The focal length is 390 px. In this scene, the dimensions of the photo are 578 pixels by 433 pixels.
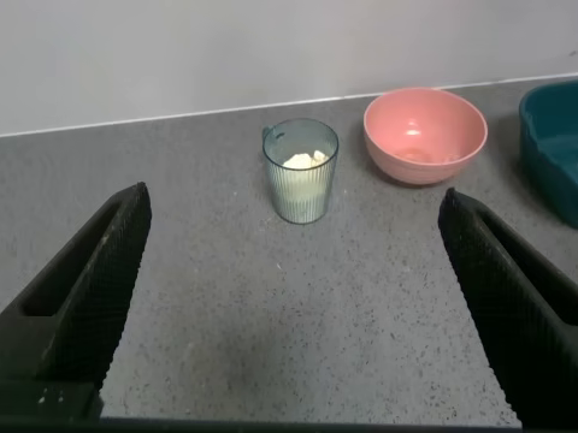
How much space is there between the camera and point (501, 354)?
93 millimetres

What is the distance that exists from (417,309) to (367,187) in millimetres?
178

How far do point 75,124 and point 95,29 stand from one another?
7.10 inches

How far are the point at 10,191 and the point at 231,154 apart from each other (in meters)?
0.341

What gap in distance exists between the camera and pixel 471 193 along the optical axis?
51.8 cm

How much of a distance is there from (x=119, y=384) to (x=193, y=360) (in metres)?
0.078

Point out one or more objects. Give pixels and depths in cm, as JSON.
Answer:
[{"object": "cup", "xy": [301, 171], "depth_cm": 40.9}, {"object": "pink bowl", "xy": [425, 134], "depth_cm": 55.3}]

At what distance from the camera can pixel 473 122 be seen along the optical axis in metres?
0.503

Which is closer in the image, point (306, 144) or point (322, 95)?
point (306, 144)

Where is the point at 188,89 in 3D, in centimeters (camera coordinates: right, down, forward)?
(-16.2, -20.4, 61.4)

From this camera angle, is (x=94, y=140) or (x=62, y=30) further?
(x=94, y=140)

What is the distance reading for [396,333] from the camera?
16.15 inches

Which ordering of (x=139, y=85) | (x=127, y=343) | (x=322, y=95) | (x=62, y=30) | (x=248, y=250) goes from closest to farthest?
(x=127, y=343) < (x=248, y=250) < (x=62, y=30) < (x=139, y=85) < (x=322, y=95)

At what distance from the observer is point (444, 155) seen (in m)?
0.538

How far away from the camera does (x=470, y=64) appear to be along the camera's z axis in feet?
2.079

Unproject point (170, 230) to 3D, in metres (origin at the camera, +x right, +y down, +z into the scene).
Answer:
(-0.156, 0.018, 0.501)

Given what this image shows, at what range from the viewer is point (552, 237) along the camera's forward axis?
0.474 metres

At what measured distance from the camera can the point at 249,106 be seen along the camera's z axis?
64.8 cm
